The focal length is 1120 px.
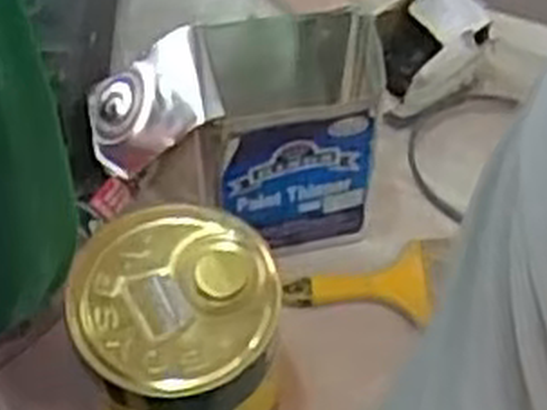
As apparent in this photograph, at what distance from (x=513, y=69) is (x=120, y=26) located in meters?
0.428

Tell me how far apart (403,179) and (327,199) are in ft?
0.498

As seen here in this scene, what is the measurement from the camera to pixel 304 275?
1.097m

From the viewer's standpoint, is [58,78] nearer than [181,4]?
Yes

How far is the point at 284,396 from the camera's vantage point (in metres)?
1.021

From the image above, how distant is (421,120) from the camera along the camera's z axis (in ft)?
3.890

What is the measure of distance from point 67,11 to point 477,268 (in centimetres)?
89.7

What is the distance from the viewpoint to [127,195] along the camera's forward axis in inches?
43.16

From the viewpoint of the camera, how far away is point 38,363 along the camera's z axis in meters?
1.095

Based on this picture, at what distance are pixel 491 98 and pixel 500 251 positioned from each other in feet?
3.011

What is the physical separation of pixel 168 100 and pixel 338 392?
30.9cm

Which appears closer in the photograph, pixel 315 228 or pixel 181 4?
pixel 315 228

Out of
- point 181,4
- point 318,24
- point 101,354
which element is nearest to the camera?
point 101,354

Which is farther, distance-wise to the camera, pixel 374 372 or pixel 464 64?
pixel 464 64

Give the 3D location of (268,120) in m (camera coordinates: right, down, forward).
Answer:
(-0.005, -0.071, 0.933)

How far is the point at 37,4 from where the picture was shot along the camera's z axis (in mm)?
1114

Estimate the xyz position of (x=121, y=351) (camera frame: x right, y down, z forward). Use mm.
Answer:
(-113, 109, 854)

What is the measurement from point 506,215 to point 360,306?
76.5 centimetres

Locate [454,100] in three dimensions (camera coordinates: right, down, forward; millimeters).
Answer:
(195, -113, 1194)

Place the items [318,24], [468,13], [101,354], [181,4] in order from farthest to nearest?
[181,4] → [468,13] → [318,24] → [101,354]

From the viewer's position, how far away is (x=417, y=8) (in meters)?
1.179

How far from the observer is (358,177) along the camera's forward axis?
3.405ft

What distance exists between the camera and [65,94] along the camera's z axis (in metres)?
1.104
